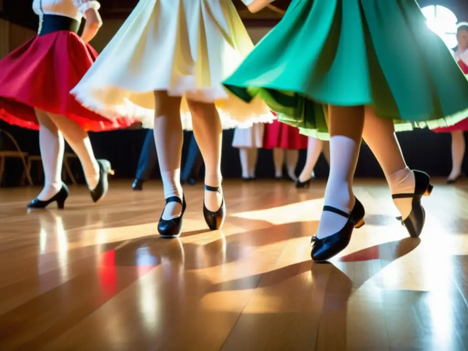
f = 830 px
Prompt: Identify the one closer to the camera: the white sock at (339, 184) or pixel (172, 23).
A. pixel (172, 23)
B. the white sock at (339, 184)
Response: B

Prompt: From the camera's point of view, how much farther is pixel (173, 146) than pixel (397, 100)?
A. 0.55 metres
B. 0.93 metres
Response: A

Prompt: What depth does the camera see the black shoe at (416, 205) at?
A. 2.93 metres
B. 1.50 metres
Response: A

